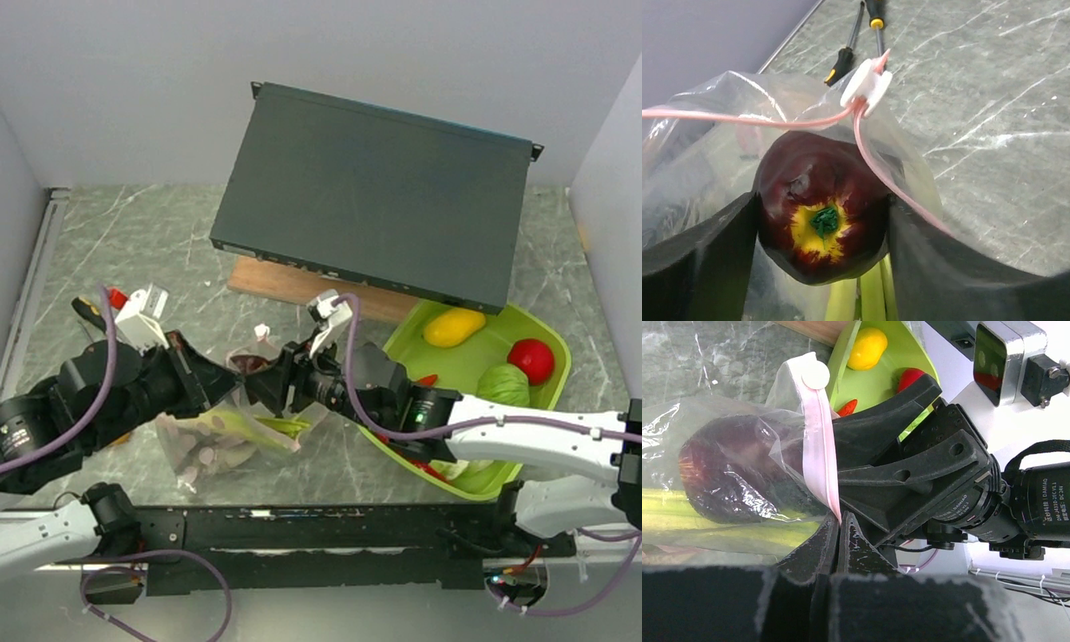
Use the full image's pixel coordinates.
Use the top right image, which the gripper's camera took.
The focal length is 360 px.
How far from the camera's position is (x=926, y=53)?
0.442 meters

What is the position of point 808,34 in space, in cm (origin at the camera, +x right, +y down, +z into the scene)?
(-7.9, -20.6, 57.9)

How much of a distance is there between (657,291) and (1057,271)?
0.984ft

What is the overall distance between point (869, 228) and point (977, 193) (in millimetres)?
236

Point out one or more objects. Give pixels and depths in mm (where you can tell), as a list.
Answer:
- dark purple ball (822, 184): 127 mm
- zip-top bag (686, 159)

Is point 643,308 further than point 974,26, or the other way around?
point 974,26

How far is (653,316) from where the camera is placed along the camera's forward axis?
6.4 centimetres

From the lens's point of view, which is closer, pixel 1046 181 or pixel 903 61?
pixel 1046 181

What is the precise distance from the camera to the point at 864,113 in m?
0.131

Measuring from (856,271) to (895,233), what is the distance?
0.077 feet

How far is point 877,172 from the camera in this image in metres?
0.135

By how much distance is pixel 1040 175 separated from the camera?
0.322m

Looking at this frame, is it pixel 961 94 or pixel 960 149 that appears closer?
pixel 960 149

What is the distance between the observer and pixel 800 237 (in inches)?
4.99

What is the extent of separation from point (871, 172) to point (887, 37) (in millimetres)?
390

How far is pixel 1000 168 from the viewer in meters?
0.341

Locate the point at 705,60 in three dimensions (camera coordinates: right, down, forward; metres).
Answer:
(-0.256, -0.169, 0.588)

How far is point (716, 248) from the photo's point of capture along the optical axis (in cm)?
9.8
